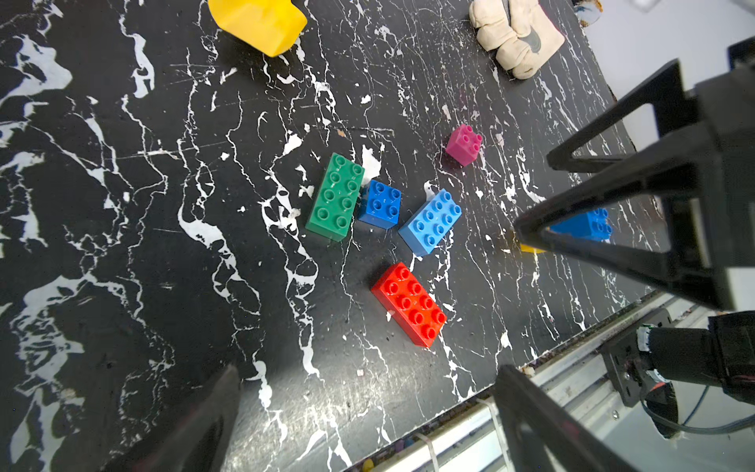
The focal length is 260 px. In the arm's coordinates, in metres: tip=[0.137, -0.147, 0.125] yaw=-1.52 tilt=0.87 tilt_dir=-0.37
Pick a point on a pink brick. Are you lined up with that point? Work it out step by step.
Pink brick: at (462, 148)
Where the gripper would land, going straight down: (301, 349)
Gap right in the image ≈ 0.159 m
Gap up in the image ≈ 0.188 m
Image right, in the arm's axes = (cos(yaw), sin(yaw)) = (cos(-1.52), sin(-1.52)) = (0.051, -0.999)
Image up, in the arm's axes = (-sin(yaw), cos(yaw)) = (0.999, 0.051)
Move = gap right · image right + gap up · image up = 0.159 · (0.051, -0.999) + 0.188 · (0.999, 0.051) = (0.196, -0.149) m
Target = tip + move = (0.137, -0.147) + (0.196, -0.149) = (0.333, -0.296) m
Length of the move = √(0.196² + (-0.149)²) = 0.246 m
Lined up (within 0.02 m)? 0.246 ≥ 0.02, so no
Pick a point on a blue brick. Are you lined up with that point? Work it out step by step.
Blue brick: at (426, 228)
Where the gripper would land, going straight down: (301, 349)
Gap right in the image ≈ 0.103 m
Gap up in the image ≈ 0.094 m
Image right, in the arm's axes = (cos(yaw), sin(yaw)) = (cos(-1.52), sin(-1.52)) = (0.051, -0.999)
Image up, in the arm's axes = (-sin(yaw), cos(yaw)) = (0.999, 0.051)
Move = gap right · image right + gap up · image up = 0.103 · (0.051, -0.999) + 0.094 · (0.999, 0.051) = (0.099, -0.098) m
Target = tip + move = (0.137, -0.147) + (0.099, -0.098) = (0.236, -0.245) m
Length of the move = √(0.099² + (-0.098)²) = 0.139 m
Lined up (within 0.02 m)? 0.139 ≥ 0.02, so no
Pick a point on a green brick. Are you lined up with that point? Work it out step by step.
Green brick: at (328, 222)
Where the gripper would land, going straight down: (301, 349)
Gap right in the image ≈ 0.012 m
Gap up in the image ≈ 0.089 m
Image right, in the arm's axes = (cos(yaw), sin(yaw)) = (cos(-1.52), sin(-1.52)) = (0.051, -0.999)
Image up, in the arm's axes = (-sin(yaw), cos(yaw)) = (0.999, 0.051)
Move = gap right · image right + gap up · image up = 0.012 · (0.051, -0.999) + 0.089 · (0.999, 0.051) = (0.090, -0.007) m
Target = tip + move = (0.137, -0.147) + (0.090, -0.007) = (0.227, -0.154) m
Length of the move = √(0.090² + (-0.007)²) = 0.090 m
Lined up (within 0.02 m)? 0.090 ≥ 0.02, so no
